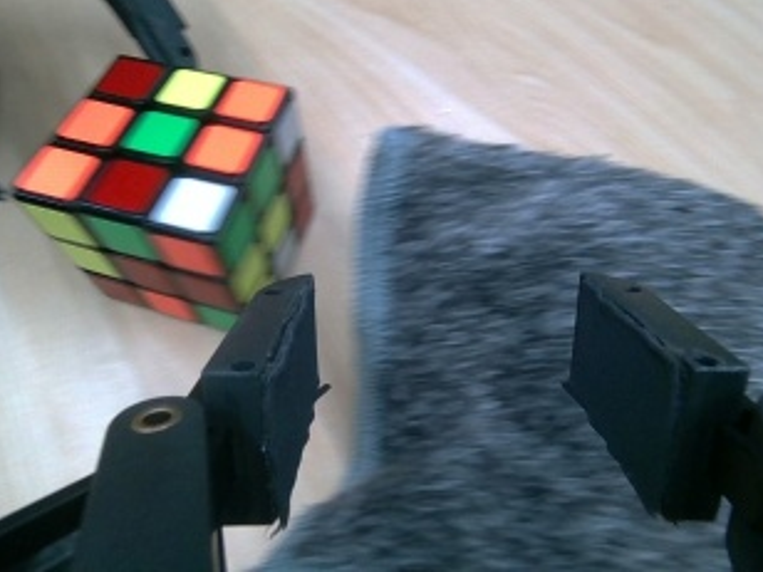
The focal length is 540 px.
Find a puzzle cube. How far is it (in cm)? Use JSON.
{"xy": [162, 186], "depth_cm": 13.4}
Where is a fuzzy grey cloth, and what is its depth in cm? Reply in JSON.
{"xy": [504, 442], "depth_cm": 14.2}
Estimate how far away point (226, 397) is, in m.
0.066
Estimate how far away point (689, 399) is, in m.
0.065
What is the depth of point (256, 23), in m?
0.258
